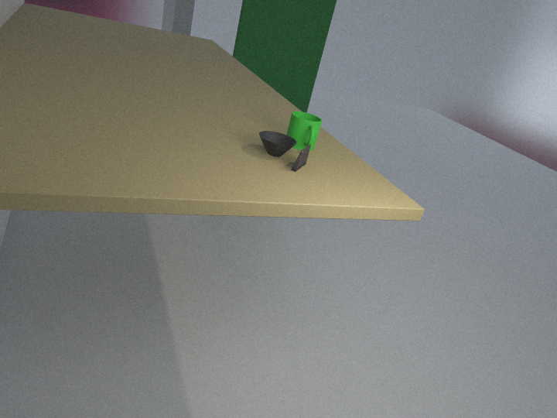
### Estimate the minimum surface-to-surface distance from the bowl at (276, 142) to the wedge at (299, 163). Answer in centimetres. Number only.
2.9

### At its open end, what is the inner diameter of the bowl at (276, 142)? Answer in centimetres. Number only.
8.2

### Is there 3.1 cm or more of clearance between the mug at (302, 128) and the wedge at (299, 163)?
Yes

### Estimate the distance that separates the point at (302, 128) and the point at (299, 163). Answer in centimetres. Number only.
15.0

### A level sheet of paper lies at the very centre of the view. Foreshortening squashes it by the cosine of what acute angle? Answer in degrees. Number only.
64

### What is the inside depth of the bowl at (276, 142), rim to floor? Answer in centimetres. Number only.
3.0

